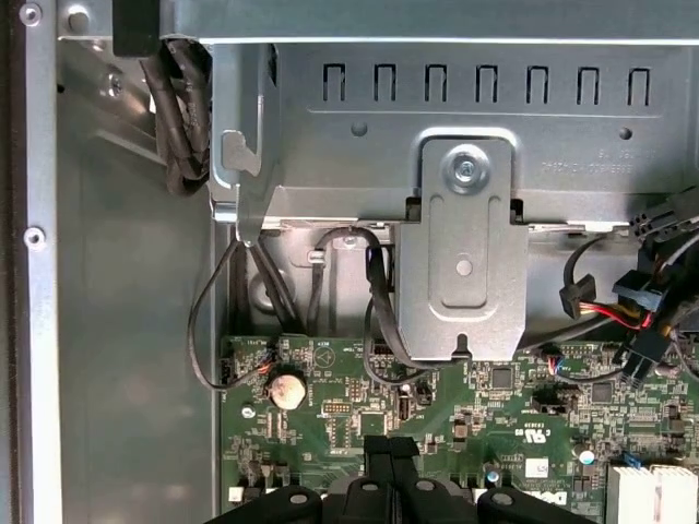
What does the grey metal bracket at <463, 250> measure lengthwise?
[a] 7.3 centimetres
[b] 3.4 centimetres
a
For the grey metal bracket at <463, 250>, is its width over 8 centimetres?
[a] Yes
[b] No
b
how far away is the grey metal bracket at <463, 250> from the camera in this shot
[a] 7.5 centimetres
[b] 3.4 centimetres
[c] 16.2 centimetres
c
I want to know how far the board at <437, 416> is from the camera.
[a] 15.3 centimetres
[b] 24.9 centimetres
b
